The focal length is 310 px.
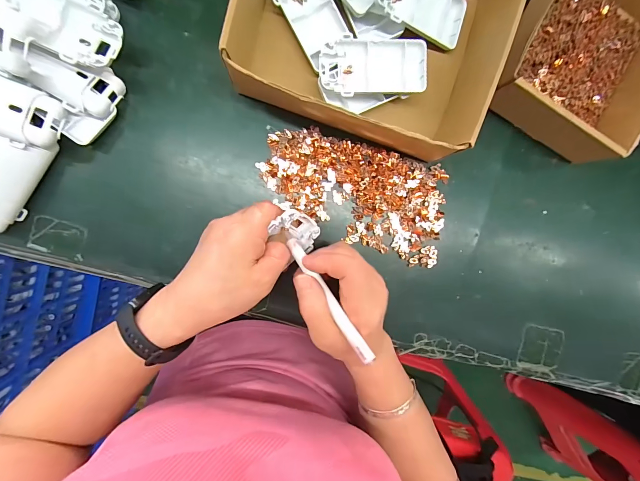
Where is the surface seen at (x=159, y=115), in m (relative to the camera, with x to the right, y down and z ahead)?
(-0.148, -0.115, 0.281)

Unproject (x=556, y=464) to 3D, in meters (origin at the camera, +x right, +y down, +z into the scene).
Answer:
(0.886, 0.835, 1.145)

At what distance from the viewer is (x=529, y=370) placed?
34.0 centimetres

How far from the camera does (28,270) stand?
17.84 inches

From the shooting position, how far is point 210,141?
0.288m

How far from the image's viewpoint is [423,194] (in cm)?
31.1

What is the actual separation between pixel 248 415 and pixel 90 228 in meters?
0.220

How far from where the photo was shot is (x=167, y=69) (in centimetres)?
28.0

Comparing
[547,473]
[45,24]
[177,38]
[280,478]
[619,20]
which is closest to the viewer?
[280,478]

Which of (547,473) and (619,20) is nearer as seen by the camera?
(619,20)

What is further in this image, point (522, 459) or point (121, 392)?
point (522, 459)

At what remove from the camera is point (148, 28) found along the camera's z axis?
0.275 m

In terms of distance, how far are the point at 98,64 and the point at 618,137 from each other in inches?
18.10

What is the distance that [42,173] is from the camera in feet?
0.889

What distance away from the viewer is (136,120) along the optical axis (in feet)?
0.916

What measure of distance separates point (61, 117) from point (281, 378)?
1.032ft

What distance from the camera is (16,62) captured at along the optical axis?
21.6 cm

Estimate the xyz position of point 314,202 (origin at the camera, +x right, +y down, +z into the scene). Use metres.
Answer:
(-0.005, -0.037, 0.300)

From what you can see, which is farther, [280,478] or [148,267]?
[148,267]

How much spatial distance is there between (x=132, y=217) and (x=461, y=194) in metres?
0.325

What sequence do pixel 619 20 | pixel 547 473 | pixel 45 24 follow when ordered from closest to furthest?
pixel 45 24 < pixel 619 20 < pixel 547 473

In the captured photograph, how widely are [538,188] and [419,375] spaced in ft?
2.996

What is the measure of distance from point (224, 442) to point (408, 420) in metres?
0.172
